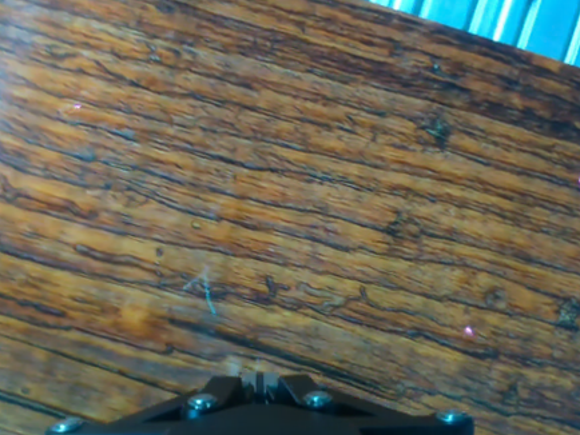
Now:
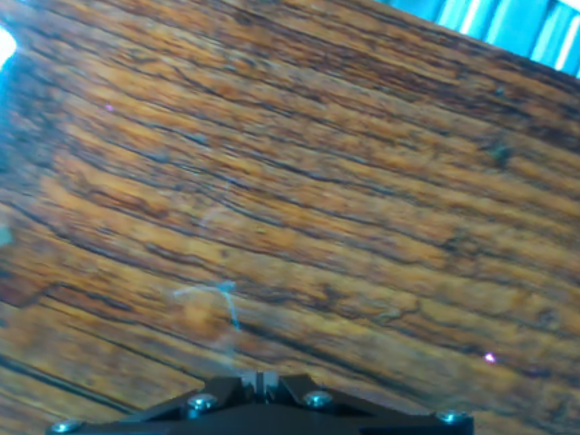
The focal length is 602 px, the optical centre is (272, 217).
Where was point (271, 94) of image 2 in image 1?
[200, 83]
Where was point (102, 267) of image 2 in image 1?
[31, 273]
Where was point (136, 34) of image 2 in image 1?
[53, 28]
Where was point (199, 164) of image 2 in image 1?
[128, 161]
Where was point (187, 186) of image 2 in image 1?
[117, 184]
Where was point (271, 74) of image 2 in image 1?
[198, 62]
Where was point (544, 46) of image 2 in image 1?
[481, 16]
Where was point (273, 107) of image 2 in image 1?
[202, 97]
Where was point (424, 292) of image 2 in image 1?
[368, 278]
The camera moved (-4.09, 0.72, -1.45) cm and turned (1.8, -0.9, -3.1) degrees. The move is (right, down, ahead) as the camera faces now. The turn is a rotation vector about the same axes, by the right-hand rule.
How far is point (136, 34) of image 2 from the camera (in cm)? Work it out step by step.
Match in image 1: (53, 28)
Lens distortion: small
With the camera's turn undone = (53, 28) rotated by (-1.8, 0.9, 3.1) degrees = (76, 38)
Disparity in x = 76 - 136 = -60 px
Pixels from centre = 76 - 272 = -196 px
Depth = (focal length * move right - pixels from centre * move ahead) / disparity = (602 * (-4.09) - (-196) * (-1.45)) / (-60) = (-2462.18 - 284.2) / (-60) = -2746.38 / (-60) = 45.8 cm
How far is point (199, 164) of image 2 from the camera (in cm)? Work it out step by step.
Match in image 1: (128, 161)
Lens distortion: small
With the camera's turn undone = (128, 161) rotated by (-1.8, 0.9, 3.1) degrees = (141, 173)
Disparity in x = 141 - 199 = -58 px
Pixels from centre = 141 - 272 = -131 px
Depth = (focal length * move right - pixels from centre * move ahead) / disparity = (602 * (-4.09) - (-131) * (-1.45)) / (-58) = (-2462.18 - 189.95) / (-58) = -2652.13 / (-58) = 45.7 cm
